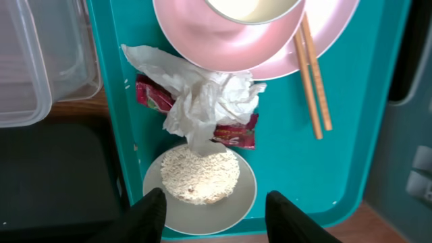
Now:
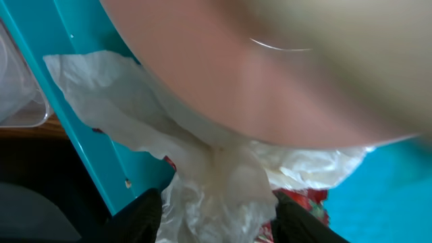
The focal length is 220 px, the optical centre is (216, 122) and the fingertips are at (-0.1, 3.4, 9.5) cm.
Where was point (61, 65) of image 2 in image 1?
[126, 48]
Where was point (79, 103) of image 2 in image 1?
[134, 64]
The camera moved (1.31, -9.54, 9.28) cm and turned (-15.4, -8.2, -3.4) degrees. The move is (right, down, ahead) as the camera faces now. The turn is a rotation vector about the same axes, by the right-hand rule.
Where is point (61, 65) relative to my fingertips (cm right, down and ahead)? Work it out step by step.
Match in image 1: (126, 48)
Lens distortion: small
With the camera's turn undone = (126, 48) rotated by (15.4, 8.2, 3.4) degrees = (158, -26)
Parallax in x = 158 - 61 = 97 px
Pixels from centre = 158 - 216 = -58 px
Depth = (focal length × move right - pixels from centre × move ahead) / parallax = (220 × 1.31 - (-58) × 9.28) / 97 = (288.2 - (-538.24)) / 97 = 826.44 / 97 = 8.5 cm
Right of the camera = (x - centre x) × depth / focal length = (61 - 216) × 8.5 / 220 = -6.0 cm
Down from the camera = (y - centre y) × depth / focal length = (65 - 122) × 8.5 / 220 = -2.2 cm
Offset = (right, down, depth) - fingertips = (-6.0, -2.2, 8.5) - (-0.1, 3.4, 9.5) = (-5.9, -5.6, -1.0) cm
Between the fingers? no
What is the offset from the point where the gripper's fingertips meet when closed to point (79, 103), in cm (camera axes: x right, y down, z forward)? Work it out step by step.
Match in image 1: (134, 64)
Lens distortion: small
With the camera's turn undone = (134, 64) rotated by (15.4, 8.2, 3.4) degrees = (167, -6)
Parallax in y = -6 - 103 = -109 px
Pixels from centre = -6 - 122 = -128 px
Depth = (focal length × move down - pixels from centre × move ahead) / parallax = (220 × (-9.54) - (-128) × 9.28) / (-109) = (-2098.8 - (-1187.84)) / (-109) = -910.96 / (-109) = 8.4 cm
Right of the camera = (x - centre x) × depth / focal length = (79 - 216) × 8.4 / 220 = -5.2 cm
Down from the camera = (y - centre y) × depth / focal length = (103 - 122) × 8.4 / 220 = -0.7 cm
Offset = (right, down, depth) - fingertips = (-5.2, -0.7, 8.4) - (-0.1, 3.4, 9.5) = (-5.1, -4.1, -1.1) cm
Between the fingers? no
